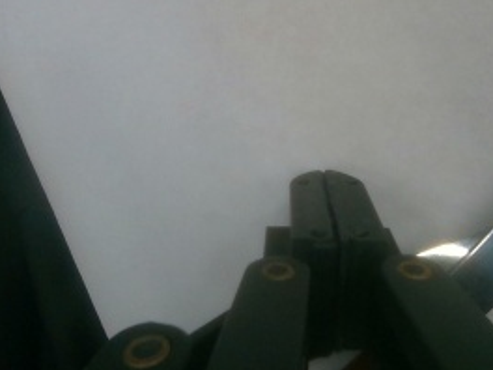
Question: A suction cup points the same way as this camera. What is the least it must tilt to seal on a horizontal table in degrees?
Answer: 15 deg

